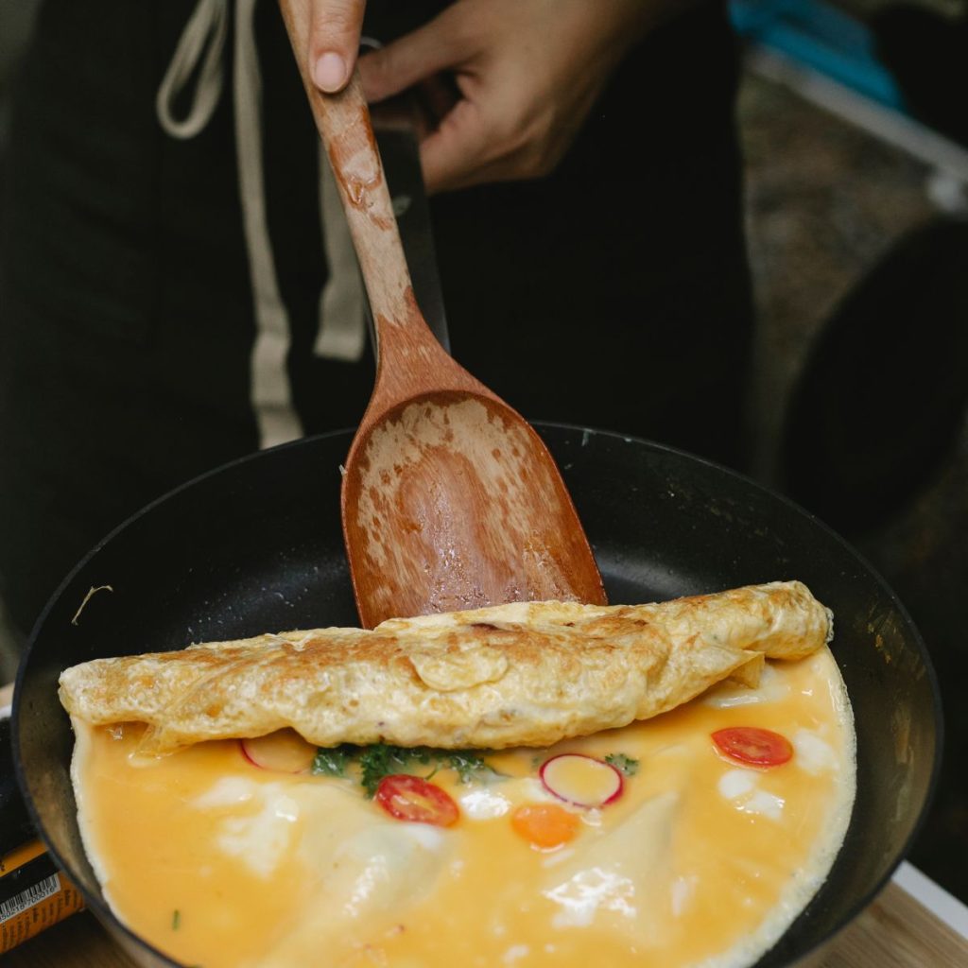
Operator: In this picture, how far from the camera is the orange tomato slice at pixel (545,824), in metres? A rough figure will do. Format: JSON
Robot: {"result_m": 0.47}
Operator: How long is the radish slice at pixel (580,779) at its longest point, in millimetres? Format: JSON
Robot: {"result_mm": 25}
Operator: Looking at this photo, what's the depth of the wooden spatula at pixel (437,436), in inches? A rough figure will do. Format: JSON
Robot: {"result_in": 22}
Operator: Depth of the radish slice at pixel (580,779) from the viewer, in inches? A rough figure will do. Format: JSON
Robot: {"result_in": 19}
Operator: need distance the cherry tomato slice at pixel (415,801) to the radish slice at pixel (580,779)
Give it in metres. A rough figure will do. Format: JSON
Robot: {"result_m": 0.05}
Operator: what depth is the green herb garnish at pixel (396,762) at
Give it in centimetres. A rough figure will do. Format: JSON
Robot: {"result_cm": 49}
